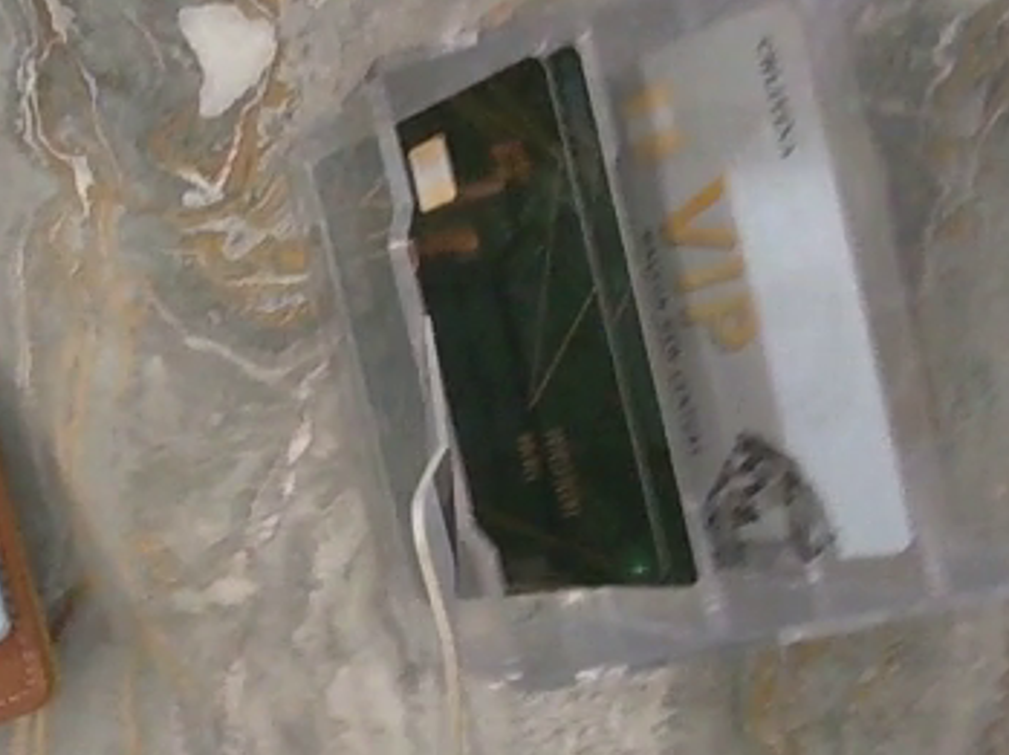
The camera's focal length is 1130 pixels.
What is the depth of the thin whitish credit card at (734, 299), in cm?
17.0
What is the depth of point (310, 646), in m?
0.224
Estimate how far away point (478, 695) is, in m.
0.225
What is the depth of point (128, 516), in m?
0.221
